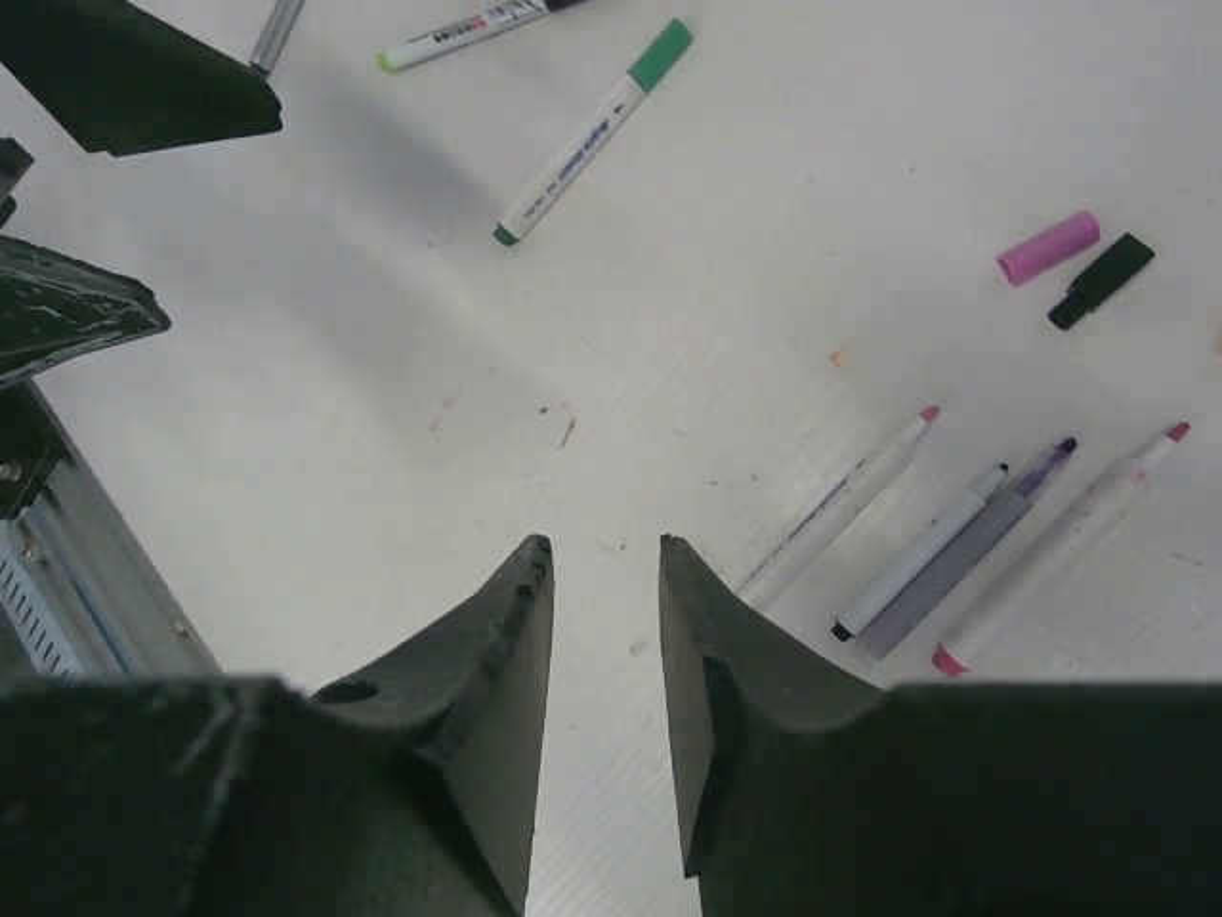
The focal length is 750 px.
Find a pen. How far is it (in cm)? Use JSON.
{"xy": [1121, 486], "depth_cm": 23.9}
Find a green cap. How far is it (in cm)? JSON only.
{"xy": [673, 42], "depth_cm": 32.0}
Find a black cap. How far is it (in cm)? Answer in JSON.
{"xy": [1117, 266], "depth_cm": 24.2}
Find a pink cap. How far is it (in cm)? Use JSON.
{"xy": [1075, 234], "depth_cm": 25.1}
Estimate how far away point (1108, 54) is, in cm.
25.9
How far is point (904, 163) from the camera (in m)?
0.28
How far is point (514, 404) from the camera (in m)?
0.34
